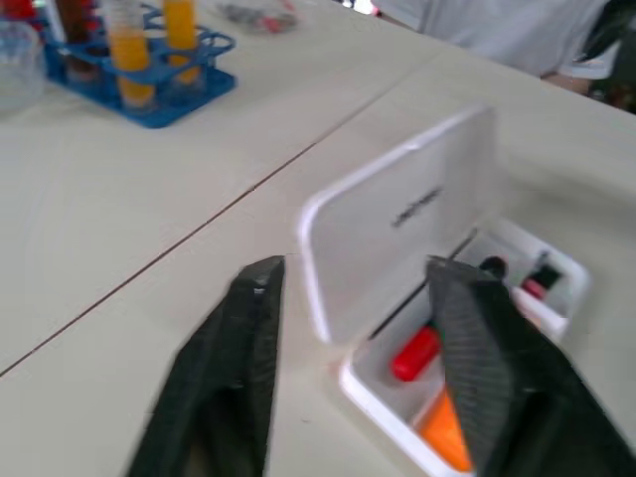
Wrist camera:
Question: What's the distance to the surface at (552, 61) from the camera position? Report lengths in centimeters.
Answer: 82.9cm

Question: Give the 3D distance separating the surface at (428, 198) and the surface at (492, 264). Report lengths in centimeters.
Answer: 7.3cm

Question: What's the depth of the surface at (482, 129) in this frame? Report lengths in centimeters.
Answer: 27.9cm

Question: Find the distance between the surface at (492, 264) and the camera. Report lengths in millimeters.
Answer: 277mm

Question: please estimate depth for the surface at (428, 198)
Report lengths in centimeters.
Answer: 25.2cm

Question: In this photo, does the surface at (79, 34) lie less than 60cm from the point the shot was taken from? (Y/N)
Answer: Y

